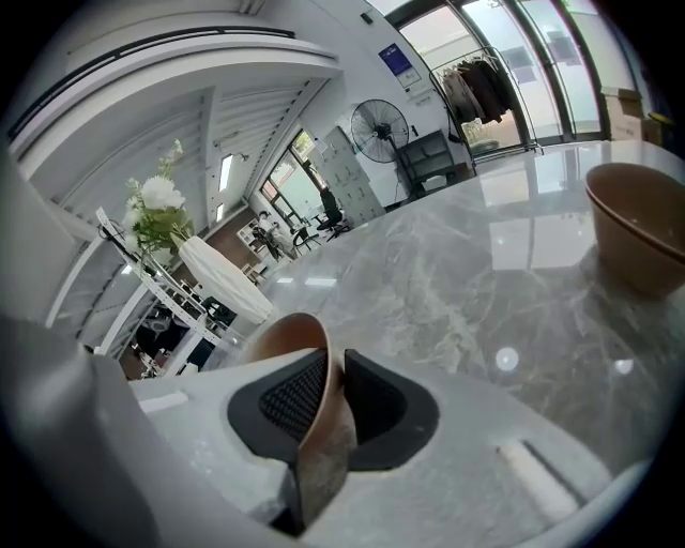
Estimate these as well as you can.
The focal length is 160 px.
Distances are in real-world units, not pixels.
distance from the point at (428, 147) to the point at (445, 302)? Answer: Approximately 113.9 inches
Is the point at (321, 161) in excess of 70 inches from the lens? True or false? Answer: True
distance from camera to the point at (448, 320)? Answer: Approximately 4.3 inches
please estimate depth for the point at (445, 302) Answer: Approximately 4.8 inches
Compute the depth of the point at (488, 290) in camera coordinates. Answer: Approximately 4.0 inches
